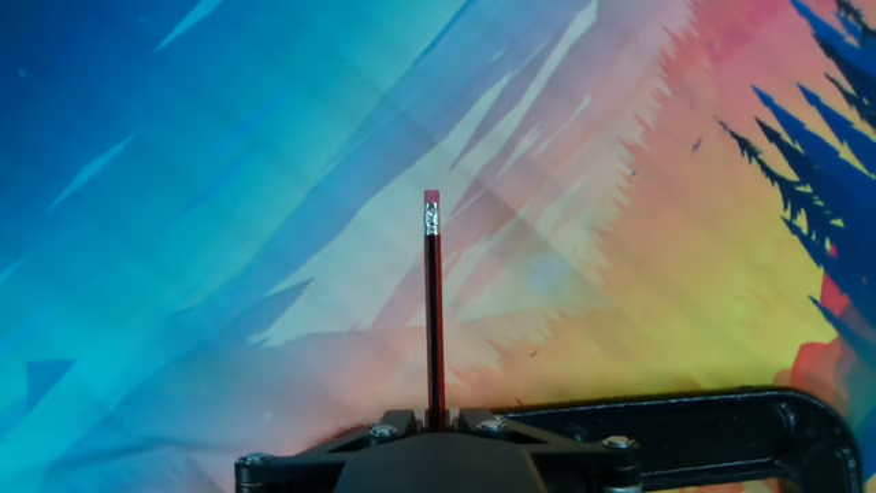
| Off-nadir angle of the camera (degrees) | 3 |
